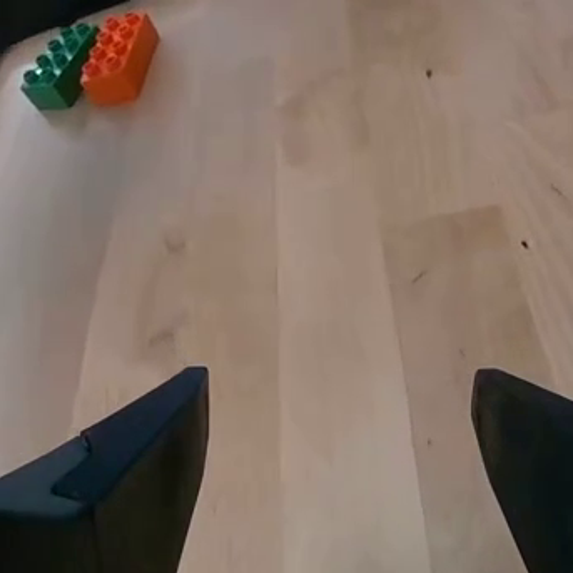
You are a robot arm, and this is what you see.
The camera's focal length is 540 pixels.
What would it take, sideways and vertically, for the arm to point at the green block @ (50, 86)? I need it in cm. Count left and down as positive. [17.1, -7.1]
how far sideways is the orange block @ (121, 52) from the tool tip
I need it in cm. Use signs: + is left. 12.2
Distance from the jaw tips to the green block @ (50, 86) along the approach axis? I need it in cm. 28.4
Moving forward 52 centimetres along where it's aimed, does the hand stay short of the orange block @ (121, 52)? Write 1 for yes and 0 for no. 0
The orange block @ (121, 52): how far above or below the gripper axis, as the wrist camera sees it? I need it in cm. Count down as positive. -9.0
